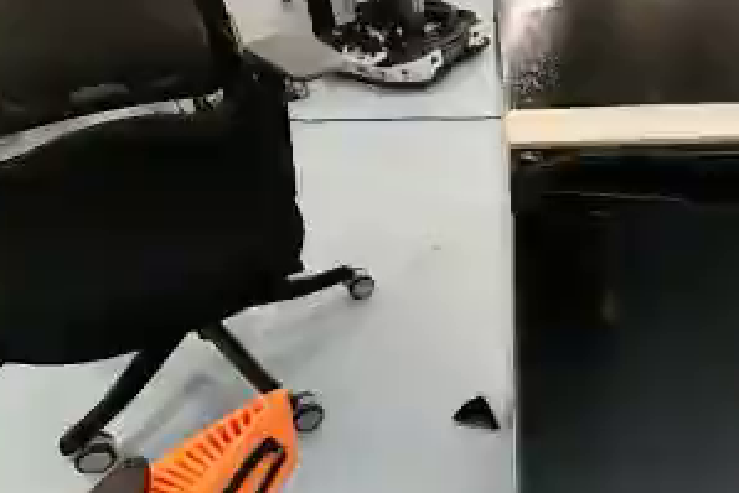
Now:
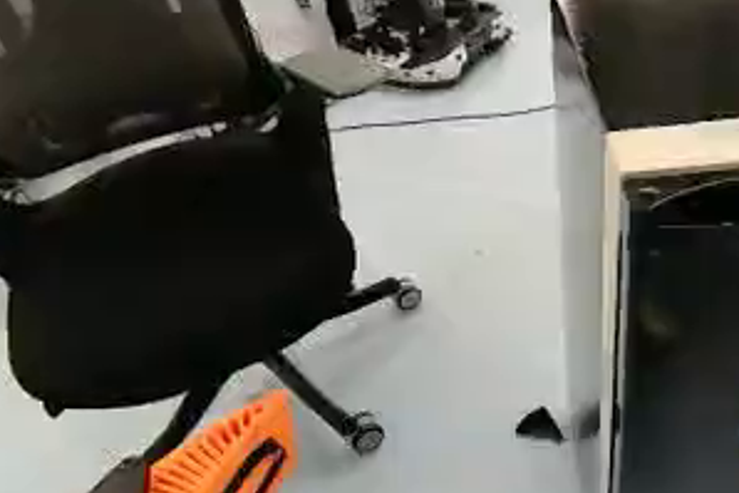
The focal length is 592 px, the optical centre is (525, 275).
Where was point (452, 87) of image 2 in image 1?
[426, 89]
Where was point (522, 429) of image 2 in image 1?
[459, 416]
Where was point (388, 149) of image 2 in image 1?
[359, 144]
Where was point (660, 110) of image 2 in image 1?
[564, 99]
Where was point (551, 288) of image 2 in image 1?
[504, 286]
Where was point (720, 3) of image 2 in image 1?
[641, 15]
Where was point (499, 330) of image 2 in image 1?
[450, 323]
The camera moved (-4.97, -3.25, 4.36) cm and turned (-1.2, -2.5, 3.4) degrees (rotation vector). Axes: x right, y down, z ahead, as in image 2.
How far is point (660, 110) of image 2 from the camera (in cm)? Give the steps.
Same point in image 1: (564, 99)
Lens distortion: small
Corrected for the turn = (564, 99) rotated by (1.2, 2.5, -3.4) degrees = (579, 82)
Disparity in x = 579 - 660 = -81 px
Pixels from centre = 579 - 525 = 54 px
Depth = (focal length * move right - pixels from centre * move ahead) / disparity = (592 * (-4.97) - 54 * 4.36) / (-81) = (-2942.24 - 235.44) / (-81) = -3177.68 / (-81) = 39.2 cm
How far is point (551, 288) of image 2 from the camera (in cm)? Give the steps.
Same point in image 1: (504, 286)
Lens distortion: small
Corrected for the turn = (504, 286) rotated by (1.2, 2.5, -3.4) degrees = (530, 274)
Disparity in x = 530 - 551 = -21 px
Pixels from centre = 530 - 525 = 5 px
Depth = (focal length * move right - pixels from centre * move ahead) / disparity = (592 * (-4.97) - 5 * 4.36) / (-21) = (-2942.24 - 21.8) / (-21) = -2964.04 / (-21) = 141.1 cm
